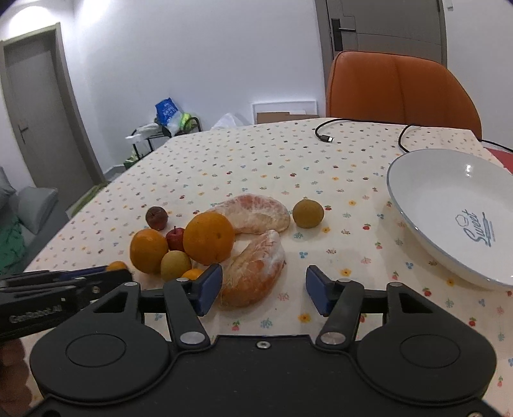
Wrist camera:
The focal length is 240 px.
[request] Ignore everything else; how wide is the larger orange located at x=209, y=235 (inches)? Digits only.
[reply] 1.6
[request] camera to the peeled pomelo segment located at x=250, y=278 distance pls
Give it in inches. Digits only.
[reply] 6.0
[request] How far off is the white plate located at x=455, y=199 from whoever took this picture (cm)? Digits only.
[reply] 19.6
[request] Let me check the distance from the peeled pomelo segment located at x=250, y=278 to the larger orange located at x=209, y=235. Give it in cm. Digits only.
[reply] 4.9
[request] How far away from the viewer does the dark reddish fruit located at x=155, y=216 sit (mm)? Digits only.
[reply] 231
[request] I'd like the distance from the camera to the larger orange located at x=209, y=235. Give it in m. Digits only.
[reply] 0.178
